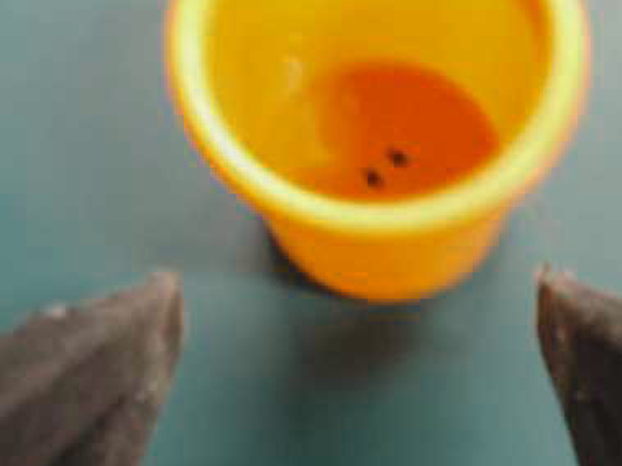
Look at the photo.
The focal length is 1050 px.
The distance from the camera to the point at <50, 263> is 18 cm.
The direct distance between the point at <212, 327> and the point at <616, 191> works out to 7 cm.
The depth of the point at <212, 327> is 18 cm.
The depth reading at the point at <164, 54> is 20 cm.
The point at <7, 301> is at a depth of 18 cm.
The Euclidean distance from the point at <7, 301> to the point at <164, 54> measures 6 cm.
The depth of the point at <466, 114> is 18 cm.
